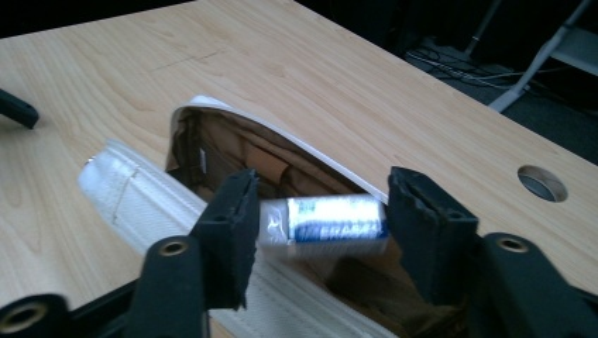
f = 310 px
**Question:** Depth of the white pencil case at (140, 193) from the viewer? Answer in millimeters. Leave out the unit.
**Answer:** 131

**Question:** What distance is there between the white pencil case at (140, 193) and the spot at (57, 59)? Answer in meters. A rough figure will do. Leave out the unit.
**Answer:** 0.34

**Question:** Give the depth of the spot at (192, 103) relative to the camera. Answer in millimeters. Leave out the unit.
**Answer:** 180

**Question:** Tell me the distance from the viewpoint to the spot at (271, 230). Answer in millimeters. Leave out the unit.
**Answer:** 89

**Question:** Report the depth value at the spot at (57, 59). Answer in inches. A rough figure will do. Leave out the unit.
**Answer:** 14

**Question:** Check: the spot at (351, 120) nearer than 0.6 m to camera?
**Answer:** Yes.

